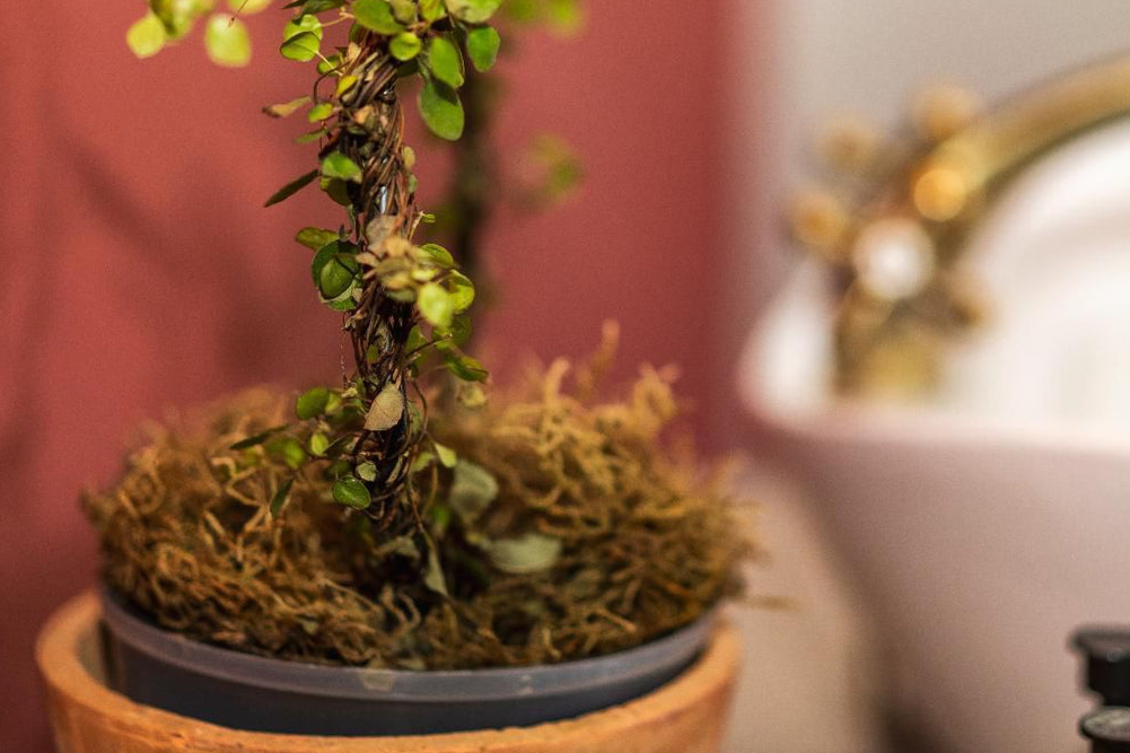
the dried moss z distance from camera (meters) ... 0.481
the gold faucet distance from lens (meters) ... 0.820
depth excess of point (180, 339) over the clay pot rim seen at (289, 747) (meters) ... 0.132
point (624, 577) observed depth (meters) ... 0.501
farthest of point (912, 552) and point (428, 594) ... point (912, 552)
